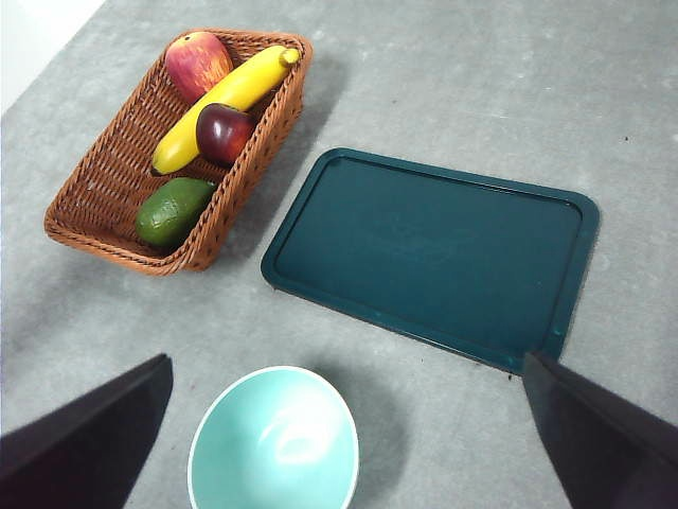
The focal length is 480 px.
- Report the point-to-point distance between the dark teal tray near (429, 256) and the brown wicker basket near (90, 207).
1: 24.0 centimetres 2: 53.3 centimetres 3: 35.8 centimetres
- 3: 35.8 centimetres
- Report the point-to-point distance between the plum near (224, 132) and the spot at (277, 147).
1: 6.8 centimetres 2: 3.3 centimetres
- 1: 6.8 centimetres
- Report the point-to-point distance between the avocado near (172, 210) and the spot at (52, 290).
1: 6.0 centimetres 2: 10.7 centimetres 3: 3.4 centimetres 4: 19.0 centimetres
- 4: 19.0 centimetres
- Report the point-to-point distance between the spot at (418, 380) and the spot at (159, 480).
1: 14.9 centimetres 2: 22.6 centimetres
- 2: 22.6 centimetres
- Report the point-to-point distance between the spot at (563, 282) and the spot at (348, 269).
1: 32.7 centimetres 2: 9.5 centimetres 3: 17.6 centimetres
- 3: 17.6 centimetres
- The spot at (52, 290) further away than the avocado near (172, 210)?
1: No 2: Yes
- 2: Yes
